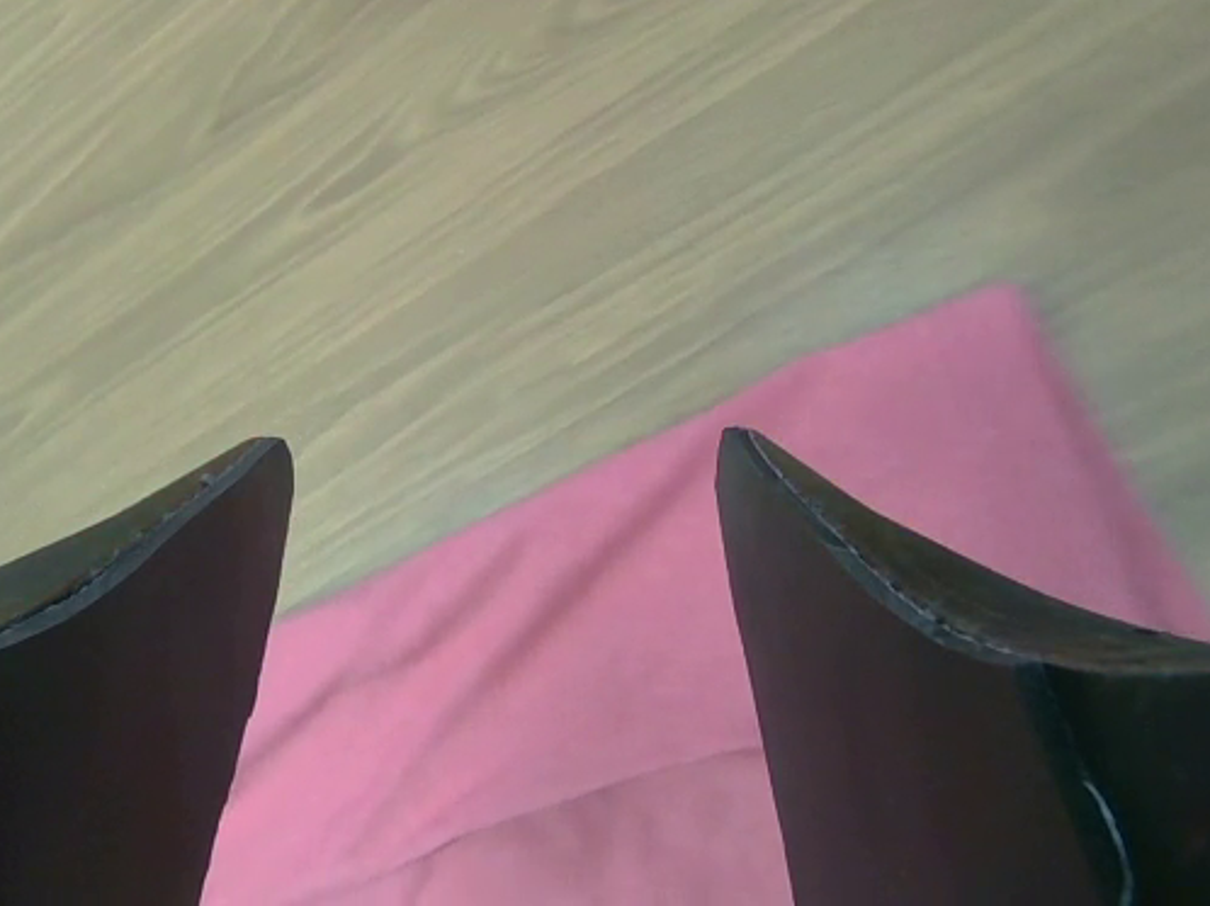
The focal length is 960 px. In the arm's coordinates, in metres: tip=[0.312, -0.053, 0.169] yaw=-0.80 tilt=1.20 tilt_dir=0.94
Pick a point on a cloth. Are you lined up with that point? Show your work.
Cloth: at (511, 722)
Going straight down, the gripper lands at: (719, 529)
Offset right in the picture ≈ -0.067 m
Offset up in the picture ≈ -0.053 m
Picture right, in the arm's axes = (cos(yaw), sin(yaw)) = (cos(-0.80), sin(-0.80)) = (0.697, -0.717)
Picture up, in the arm's axes = (-sin(yaw), cos(yaw)) = (0.717, 0.697)
Move = offset right · picture right + offset up · picture up = -0.067 · (0.697, -0.717) + (-0.053) · (0.717, 0.697) = (-0.085, 0.011) m
New position = tip + move = (0.312, -0.053) + (-0.085, 0.011) = (0.227, -0.042) m
Length of the move = √((-0.085)² + 0.011²) = 0.086 m
Lined up (within 0.02 m)? 0.086 ≥ 0.02, so no
